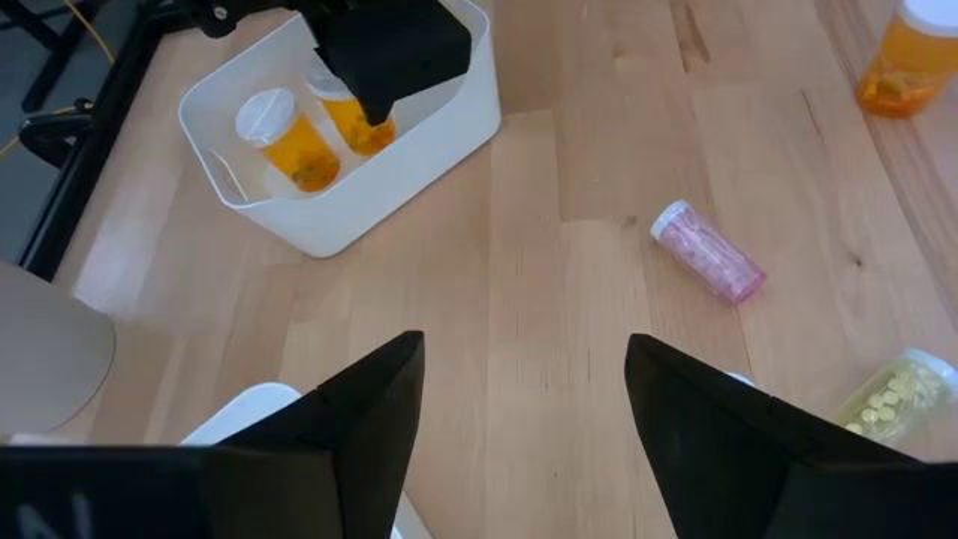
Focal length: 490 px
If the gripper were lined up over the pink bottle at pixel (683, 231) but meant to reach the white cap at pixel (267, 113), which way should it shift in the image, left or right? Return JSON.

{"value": "left"}

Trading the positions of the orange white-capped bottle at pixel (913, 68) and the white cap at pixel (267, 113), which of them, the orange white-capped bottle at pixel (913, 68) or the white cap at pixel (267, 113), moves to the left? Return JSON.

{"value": "the orange white-capped bottle"}

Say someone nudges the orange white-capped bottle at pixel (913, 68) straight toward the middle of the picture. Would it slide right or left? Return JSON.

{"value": "left"}

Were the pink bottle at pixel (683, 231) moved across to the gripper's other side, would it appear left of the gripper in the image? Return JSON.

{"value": "yes"}

